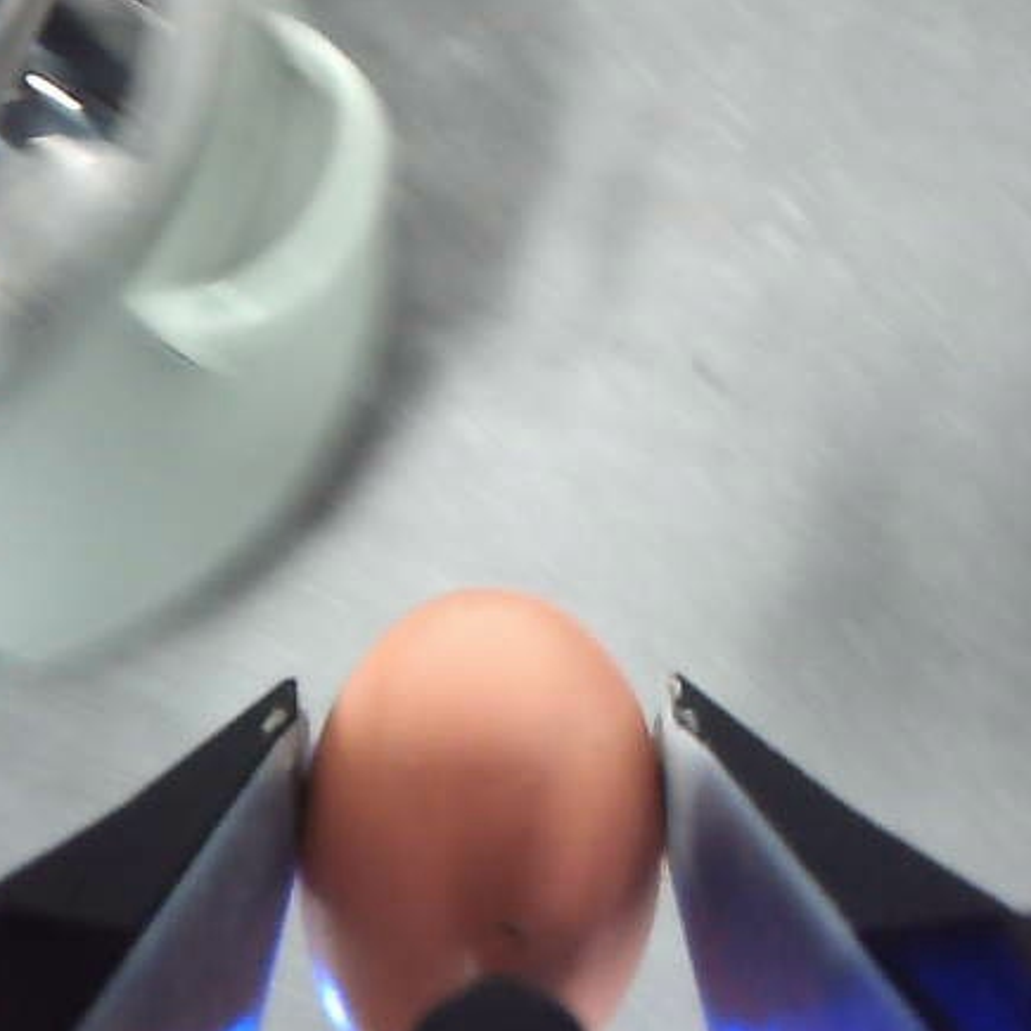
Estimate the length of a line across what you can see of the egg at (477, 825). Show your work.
True size ≈ 3.9 cm
Endpoints: (304, 825), (662, 825)
Apparent size = 662 - 304 = 358 px
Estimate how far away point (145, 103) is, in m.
0.215
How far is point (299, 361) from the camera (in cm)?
27.0
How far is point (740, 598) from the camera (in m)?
0.298
